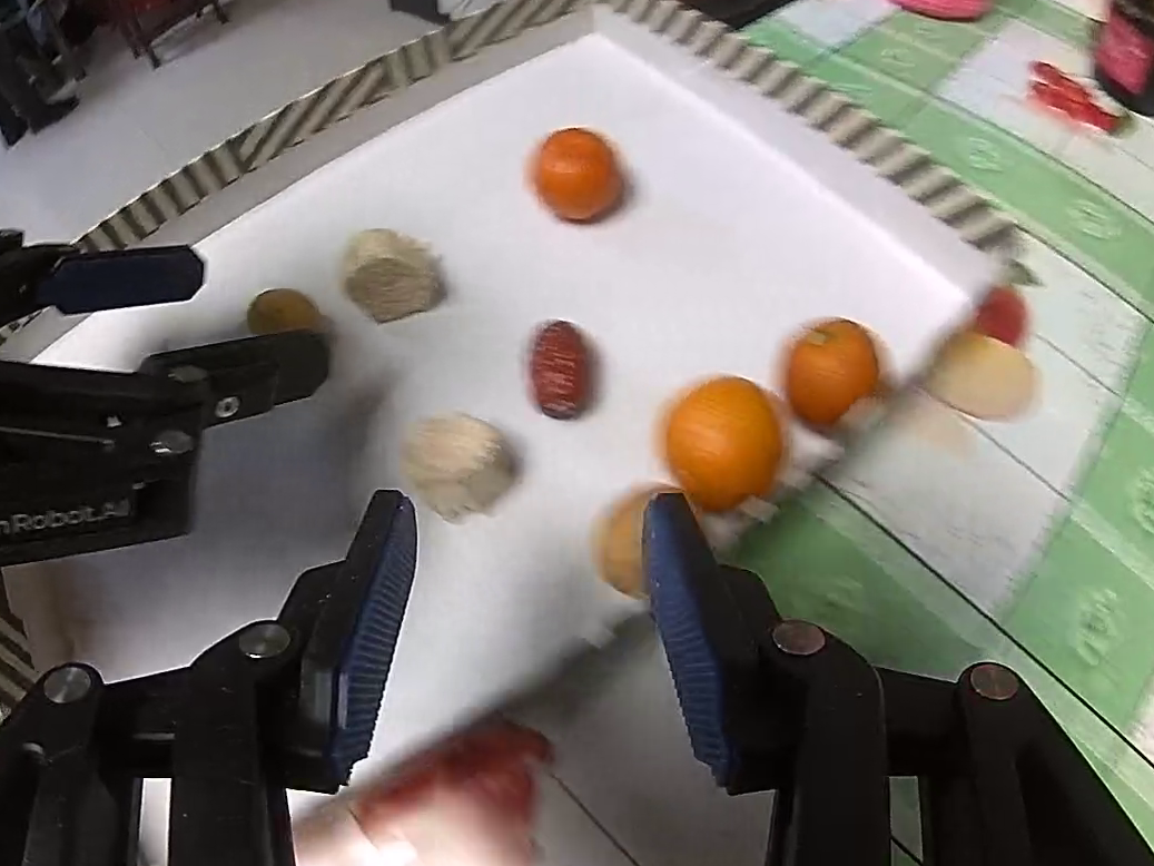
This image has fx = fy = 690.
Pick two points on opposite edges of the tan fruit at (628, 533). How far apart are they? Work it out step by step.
Real size ≈ 2.5 cm
Edges: (613, 586), (643, 487)
Apparent size = √((643 − 613)² + (586 − 487)²) = 103 px
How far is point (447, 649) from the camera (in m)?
0.16
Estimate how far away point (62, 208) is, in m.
1.92
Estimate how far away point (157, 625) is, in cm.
17.4
